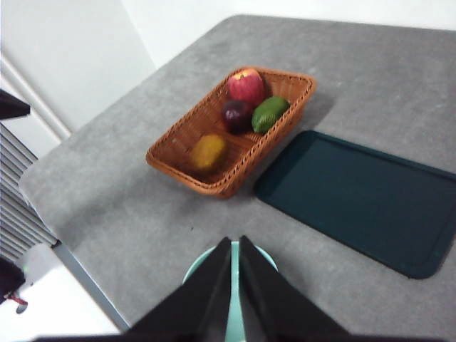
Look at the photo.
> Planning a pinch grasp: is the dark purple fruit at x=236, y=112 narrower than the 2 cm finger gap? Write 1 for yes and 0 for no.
0
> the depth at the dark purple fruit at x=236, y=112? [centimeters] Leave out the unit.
56.7
